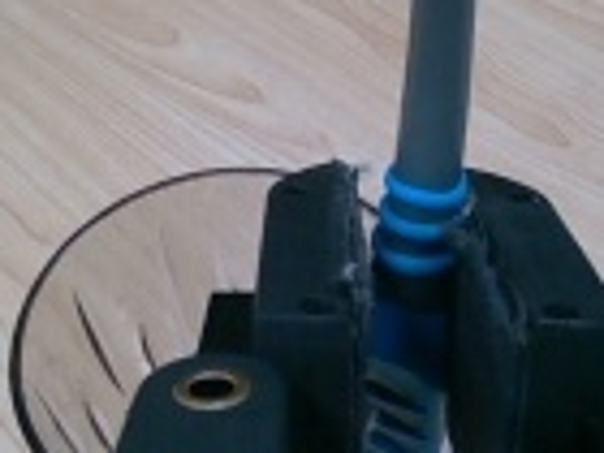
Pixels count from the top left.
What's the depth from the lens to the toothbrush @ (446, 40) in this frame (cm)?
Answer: It's about 8.6 cm away.
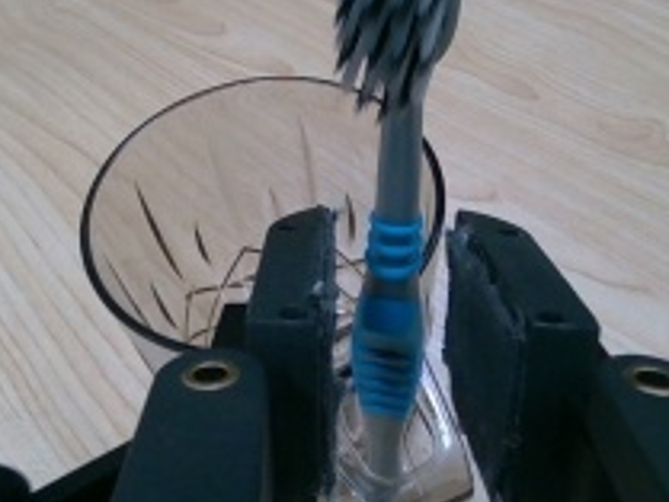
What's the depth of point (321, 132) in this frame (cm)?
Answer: It's about 18.1 cm away.
